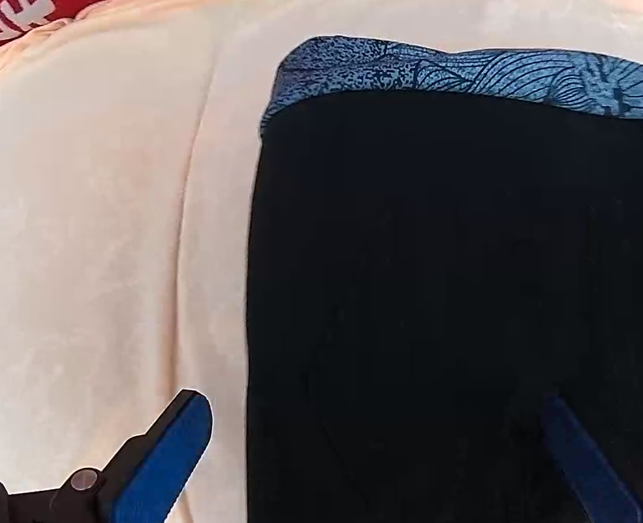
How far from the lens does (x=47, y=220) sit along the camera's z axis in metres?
0.229

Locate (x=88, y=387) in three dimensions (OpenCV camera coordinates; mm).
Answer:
(-139, 71, 199)

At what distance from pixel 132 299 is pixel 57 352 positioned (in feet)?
0.215

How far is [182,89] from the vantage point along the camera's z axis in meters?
0.244

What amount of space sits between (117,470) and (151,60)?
10.93 inches

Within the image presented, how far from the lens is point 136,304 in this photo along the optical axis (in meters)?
0.210

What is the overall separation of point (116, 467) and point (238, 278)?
5.27 inches

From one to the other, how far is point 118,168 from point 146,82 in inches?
2.74

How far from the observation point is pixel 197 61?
0.814 ft

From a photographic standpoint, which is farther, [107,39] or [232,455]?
[107,39]

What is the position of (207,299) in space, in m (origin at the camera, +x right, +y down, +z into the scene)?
(-0.060, 0.019, 0.204)

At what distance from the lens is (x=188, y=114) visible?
0.238 metres

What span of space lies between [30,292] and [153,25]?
0.217 metres

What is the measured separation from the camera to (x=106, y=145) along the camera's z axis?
240 mm

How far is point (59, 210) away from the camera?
23.0 cm

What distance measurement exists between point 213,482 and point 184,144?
192 mm

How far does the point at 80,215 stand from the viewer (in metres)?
0.228

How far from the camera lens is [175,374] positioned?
19.8cm

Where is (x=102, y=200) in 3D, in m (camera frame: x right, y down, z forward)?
(-0.142, -0.039, 0.230)

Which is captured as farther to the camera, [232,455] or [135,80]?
[135,80]

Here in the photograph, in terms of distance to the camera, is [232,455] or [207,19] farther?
[207,19]
